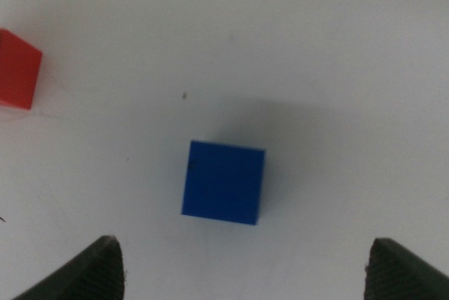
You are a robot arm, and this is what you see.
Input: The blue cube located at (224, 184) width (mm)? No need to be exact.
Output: 48
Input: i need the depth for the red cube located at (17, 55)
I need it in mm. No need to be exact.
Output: 299
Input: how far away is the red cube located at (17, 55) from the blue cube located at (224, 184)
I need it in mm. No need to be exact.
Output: 182
